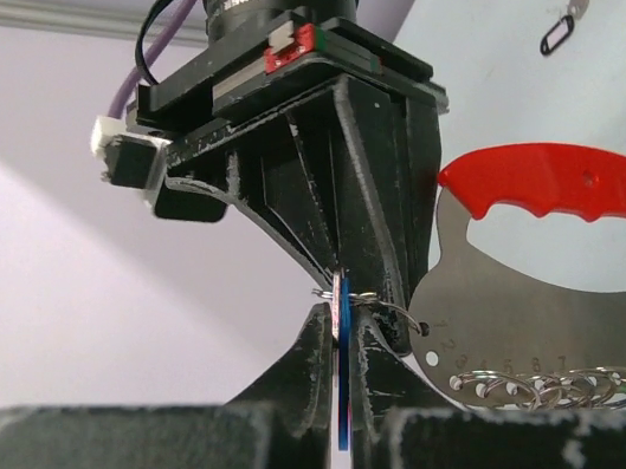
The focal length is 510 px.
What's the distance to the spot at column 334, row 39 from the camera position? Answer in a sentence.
The camera is 0.145 metres from the spot at column 334, row 39.
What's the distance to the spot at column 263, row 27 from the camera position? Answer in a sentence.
The camera is 0.158 metres from the spot at column 263, row 27.
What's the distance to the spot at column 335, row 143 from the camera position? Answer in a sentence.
The camera is 0.158 metres from the spot at column 335, row 143.
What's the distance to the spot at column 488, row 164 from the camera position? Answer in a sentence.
The camera is 0.170 metres from the spot at column 488, row 164.
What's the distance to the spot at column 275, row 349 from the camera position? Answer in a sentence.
The camera is 0.731 metres from the spot at column 275, row 349.
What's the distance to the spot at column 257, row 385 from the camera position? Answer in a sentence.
The camera is 0.087 metres from the spot at column 257, row 385.
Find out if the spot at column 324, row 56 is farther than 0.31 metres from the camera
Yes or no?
no
